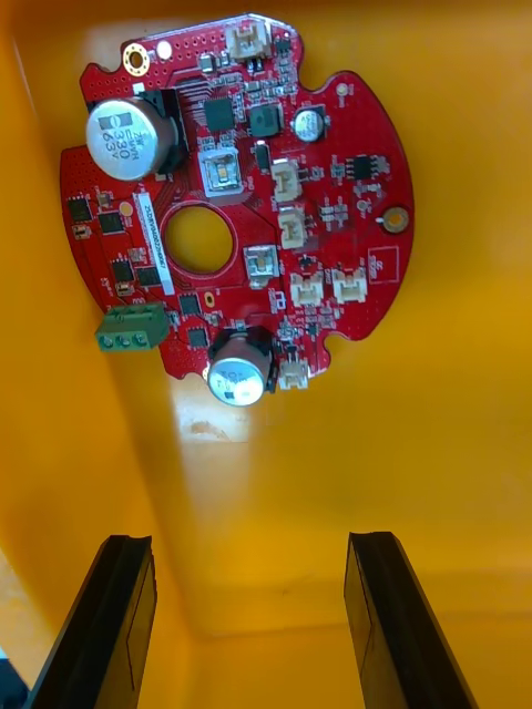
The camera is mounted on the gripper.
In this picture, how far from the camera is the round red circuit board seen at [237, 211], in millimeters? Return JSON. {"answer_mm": 110}
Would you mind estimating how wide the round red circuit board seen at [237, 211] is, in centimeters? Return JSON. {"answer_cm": 9.1}
